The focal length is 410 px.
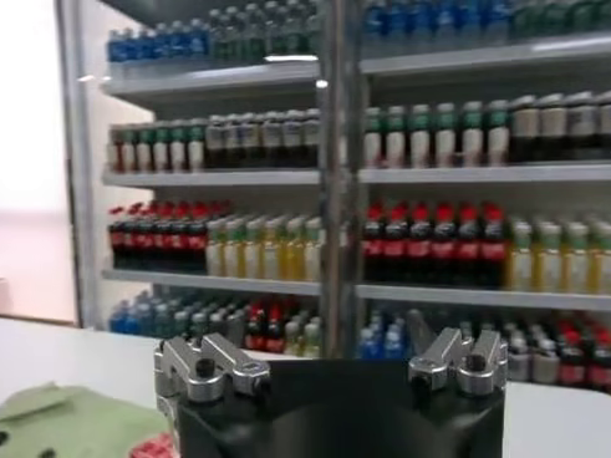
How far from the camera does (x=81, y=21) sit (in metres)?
1.568

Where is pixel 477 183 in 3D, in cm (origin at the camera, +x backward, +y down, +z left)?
(-142.2, -15.8, -60.0)

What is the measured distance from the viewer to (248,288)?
4.563 feet

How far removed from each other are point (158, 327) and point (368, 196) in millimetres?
911

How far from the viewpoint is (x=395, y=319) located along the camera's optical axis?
141.1cm

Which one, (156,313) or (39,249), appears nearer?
(156,313)

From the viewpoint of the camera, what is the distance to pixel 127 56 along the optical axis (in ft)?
5.066

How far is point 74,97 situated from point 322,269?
3.562ft

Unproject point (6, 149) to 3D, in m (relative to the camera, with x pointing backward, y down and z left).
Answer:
(-2.489, -0.469, 1.773)

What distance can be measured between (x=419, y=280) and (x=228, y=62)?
0.974 m

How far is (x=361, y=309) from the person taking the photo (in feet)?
4.350

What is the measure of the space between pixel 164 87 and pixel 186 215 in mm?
459

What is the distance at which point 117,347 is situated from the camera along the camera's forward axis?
26.20 inches

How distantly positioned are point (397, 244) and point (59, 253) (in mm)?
2128

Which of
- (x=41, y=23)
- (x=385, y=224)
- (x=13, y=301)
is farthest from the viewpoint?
(x=13, y=301)

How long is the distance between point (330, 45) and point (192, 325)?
3.485ft

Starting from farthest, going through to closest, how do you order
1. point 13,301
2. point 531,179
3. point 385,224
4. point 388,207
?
point 13,301 > point 388,207 > point 385,224 > point 531,179

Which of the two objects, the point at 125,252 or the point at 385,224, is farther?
the point at 125,252

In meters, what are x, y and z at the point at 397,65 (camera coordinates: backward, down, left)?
(-1.236, -0.491, -0.278)

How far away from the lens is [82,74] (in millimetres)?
1567

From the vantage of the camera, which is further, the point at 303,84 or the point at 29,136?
the point at 29,136

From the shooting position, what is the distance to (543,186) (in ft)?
4.551

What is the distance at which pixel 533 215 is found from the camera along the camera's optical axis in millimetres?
1337
